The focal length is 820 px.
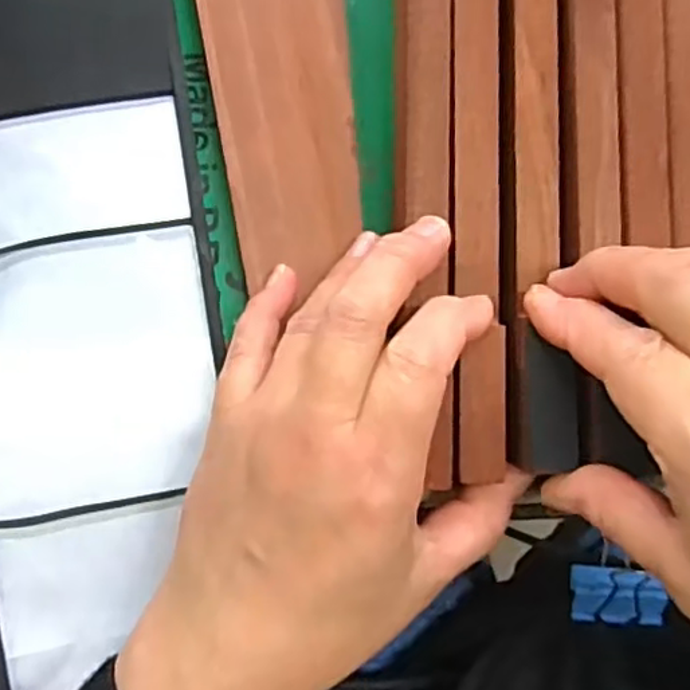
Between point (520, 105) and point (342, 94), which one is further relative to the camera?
point (342, 94)

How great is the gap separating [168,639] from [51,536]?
0.072 metres

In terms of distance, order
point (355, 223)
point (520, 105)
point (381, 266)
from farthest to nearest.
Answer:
1. point (355, 223)
2. point (520, 105)
3. point (381, 266)

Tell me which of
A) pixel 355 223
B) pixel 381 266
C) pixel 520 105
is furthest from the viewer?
pixel 355 223

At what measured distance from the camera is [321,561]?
0.791ft

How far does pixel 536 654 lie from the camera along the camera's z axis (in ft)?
1.248

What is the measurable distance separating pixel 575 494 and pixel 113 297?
17.8cm

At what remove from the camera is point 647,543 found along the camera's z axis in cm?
24.0

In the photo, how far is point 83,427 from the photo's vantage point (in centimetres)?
30.4

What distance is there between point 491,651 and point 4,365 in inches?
9.42

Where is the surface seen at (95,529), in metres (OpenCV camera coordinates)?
(-0.091, 0.067, 0.299)

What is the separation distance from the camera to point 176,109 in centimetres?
30.7

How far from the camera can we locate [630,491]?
9.91 inches

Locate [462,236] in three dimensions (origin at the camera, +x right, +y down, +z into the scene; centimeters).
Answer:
(4.0, -3.8, 28.3)

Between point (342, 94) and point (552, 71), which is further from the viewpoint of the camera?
point (342, 94)

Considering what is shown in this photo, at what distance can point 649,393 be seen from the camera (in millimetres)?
224

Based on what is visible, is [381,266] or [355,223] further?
[355,223]

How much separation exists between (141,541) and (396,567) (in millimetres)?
106

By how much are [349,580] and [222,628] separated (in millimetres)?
42

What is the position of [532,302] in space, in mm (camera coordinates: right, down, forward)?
(60, -14, 266)

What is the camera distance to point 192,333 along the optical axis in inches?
12.07

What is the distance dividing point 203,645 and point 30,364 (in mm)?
123

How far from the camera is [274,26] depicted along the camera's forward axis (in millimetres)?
317
